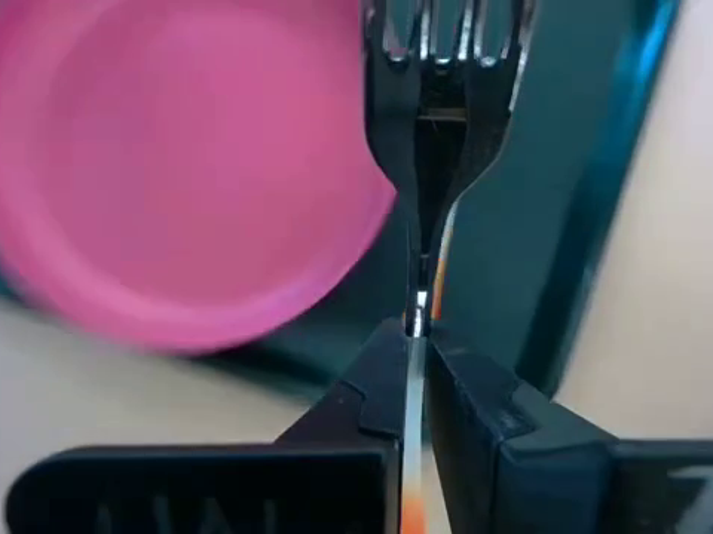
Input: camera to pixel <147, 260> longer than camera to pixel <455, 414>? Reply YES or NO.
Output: YES.
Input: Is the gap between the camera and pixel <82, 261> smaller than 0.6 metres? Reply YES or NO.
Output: YES.
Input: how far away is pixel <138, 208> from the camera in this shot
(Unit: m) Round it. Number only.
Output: 0.32
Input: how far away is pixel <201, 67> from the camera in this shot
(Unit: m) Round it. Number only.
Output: 0.32
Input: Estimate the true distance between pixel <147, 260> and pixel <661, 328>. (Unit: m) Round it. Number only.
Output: 0.34
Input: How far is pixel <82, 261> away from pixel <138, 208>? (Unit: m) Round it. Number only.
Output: 0.05
